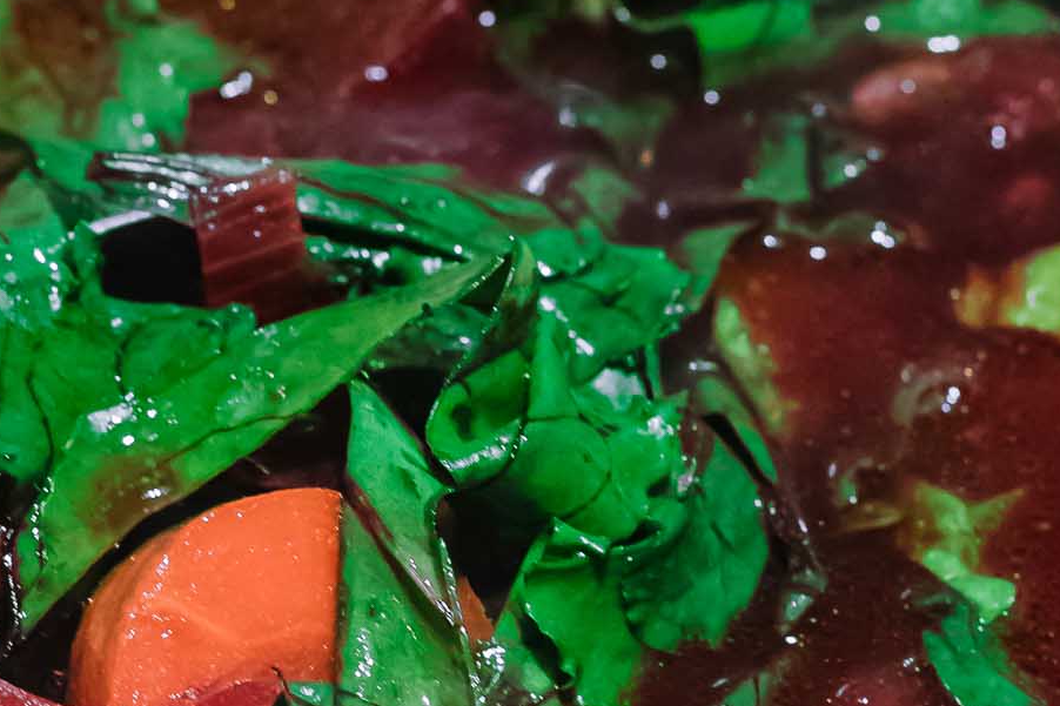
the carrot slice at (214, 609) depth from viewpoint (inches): 15
